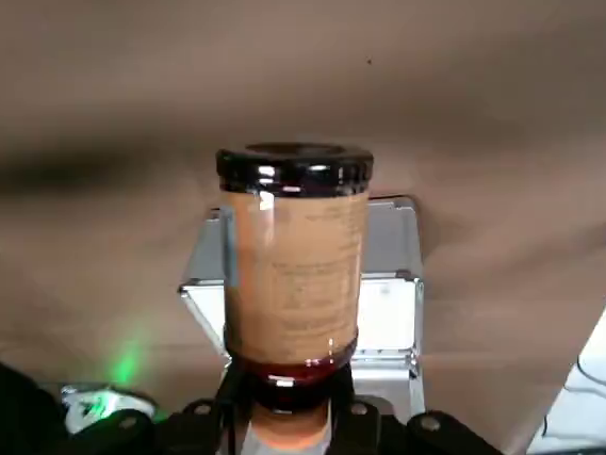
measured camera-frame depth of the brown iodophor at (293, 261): 11 centimetres
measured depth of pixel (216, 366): 84 centimetres
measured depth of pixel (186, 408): 11 centimetres
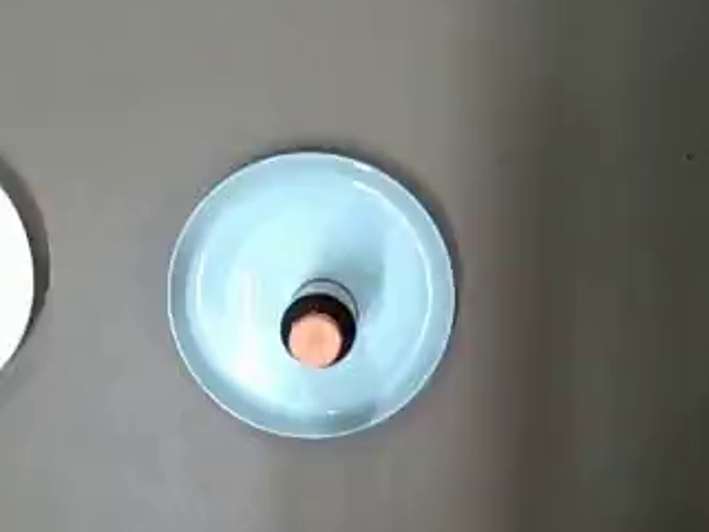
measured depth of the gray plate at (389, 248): 56 centimetres
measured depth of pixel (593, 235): 56 centimetres
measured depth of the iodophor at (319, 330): 47 centimetres
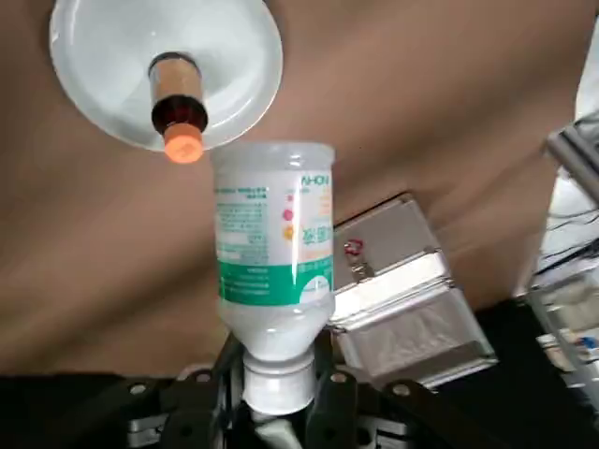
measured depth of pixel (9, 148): 35 centimetres
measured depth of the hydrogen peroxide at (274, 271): 12 centimetres
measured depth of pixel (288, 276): 12 centimetres
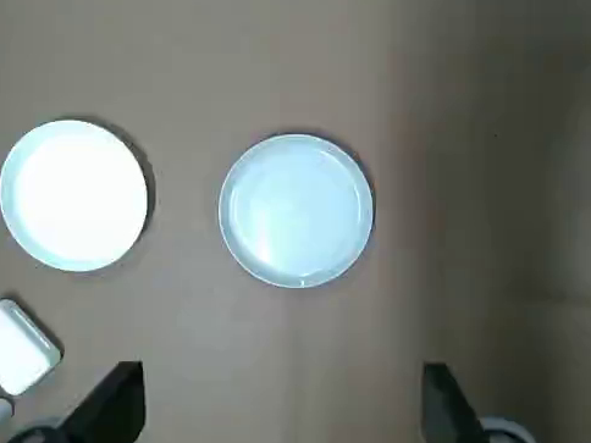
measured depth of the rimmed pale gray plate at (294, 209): 58 centimetres
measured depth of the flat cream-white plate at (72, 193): 59 centimetres
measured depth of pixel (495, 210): 57 centimetres
